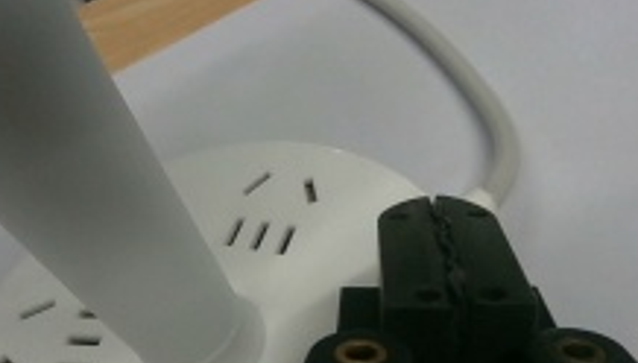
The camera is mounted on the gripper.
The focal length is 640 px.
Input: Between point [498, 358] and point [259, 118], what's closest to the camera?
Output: point [498, 358]
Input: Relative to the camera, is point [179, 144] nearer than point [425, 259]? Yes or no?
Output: no
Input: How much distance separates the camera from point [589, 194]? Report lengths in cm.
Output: 16.6 centimetres
